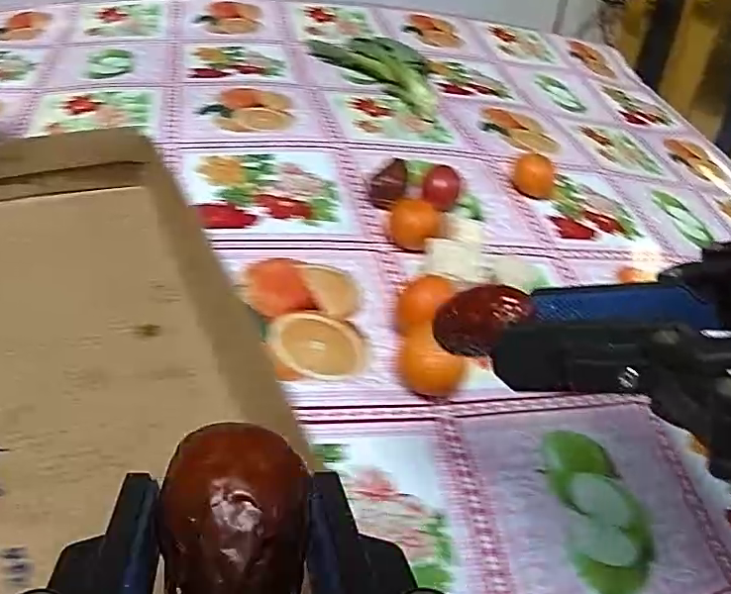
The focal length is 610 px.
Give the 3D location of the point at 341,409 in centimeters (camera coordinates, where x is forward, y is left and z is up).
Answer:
(26.3, 1.0, -4.9)

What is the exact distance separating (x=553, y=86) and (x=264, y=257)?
0.501 metres

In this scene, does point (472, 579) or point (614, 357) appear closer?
point (614, 357)

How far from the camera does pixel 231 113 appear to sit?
0.469 metres

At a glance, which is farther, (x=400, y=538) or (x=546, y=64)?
(x=546, y=64)

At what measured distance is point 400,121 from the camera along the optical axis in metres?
0.509

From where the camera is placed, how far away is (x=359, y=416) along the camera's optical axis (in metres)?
0.262

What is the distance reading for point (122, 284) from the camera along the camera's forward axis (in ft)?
0.947

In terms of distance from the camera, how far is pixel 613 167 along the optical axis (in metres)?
0.538

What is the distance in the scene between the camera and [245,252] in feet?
1.097

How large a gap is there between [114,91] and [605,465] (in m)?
0.467

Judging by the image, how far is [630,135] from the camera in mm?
625

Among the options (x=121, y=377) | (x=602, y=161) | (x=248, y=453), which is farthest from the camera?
(x=602, y=161)

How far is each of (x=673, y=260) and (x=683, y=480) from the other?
8.28 inches

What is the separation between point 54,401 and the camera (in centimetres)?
22.4

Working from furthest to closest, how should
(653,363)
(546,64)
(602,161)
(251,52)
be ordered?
(546,64) > (251,52) > (602,161) > (653,363)

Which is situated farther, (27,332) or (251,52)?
(251,52)

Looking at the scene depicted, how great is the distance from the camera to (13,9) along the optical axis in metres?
0.618

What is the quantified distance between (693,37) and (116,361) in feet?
5.444

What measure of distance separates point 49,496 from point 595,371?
0.186 meters

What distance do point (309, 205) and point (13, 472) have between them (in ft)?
0.802

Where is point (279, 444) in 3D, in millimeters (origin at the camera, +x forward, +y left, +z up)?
(111, 16, -27)

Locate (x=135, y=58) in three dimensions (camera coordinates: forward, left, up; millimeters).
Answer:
(541, 217, 241)
